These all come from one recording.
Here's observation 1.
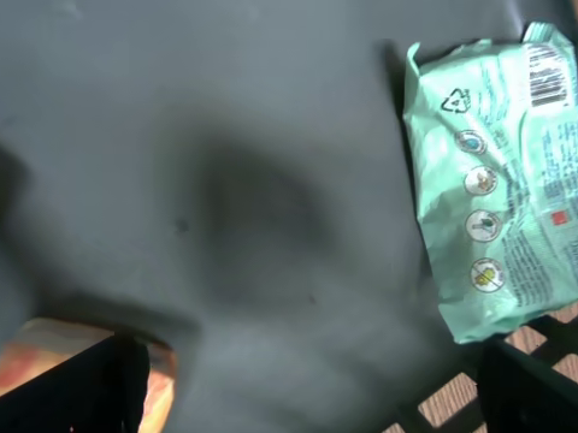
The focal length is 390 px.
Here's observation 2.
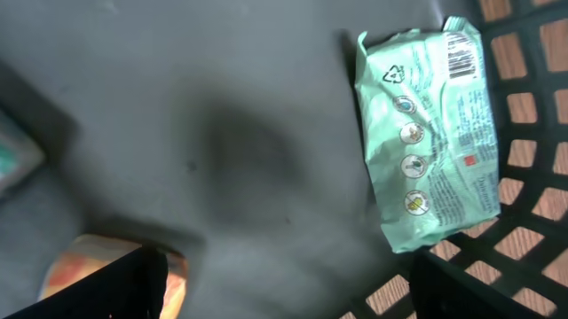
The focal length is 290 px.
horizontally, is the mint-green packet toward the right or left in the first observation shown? Right
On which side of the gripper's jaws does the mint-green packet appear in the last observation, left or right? Right
